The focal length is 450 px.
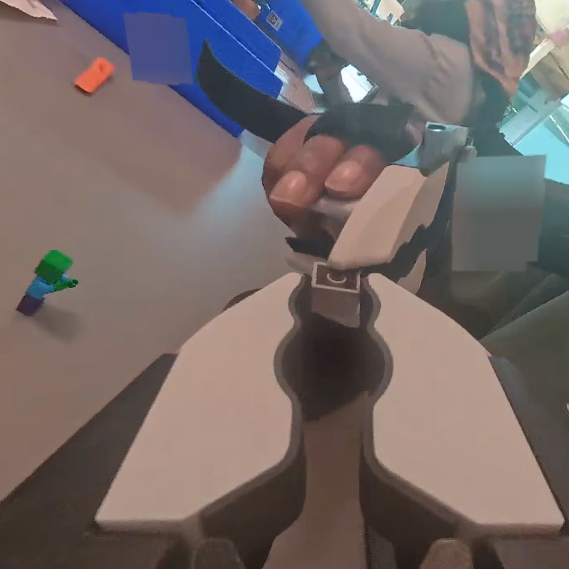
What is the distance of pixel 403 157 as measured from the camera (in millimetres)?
180

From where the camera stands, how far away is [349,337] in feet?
1.460

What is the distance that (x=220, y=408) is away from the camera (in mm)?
81

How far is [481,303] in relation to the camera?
16.50 inches

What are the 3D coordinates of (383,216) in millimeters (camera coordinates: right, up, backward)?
(36, 23, -155)

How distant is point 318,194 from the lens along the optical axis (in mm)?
182

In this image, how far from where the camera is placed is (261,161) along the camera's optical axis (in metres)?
0.649

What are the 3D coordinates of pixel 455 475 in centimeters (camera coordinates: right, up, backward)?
(2.7, -3.0, -6.5)

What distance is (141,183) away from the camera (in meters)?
0.432

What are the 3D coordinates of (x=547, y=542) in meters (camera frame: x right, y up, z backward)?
(0.036, -0.035, -0.055)

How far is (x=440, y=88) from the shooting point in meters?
1.029

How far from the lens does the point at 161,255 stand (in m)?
0.384
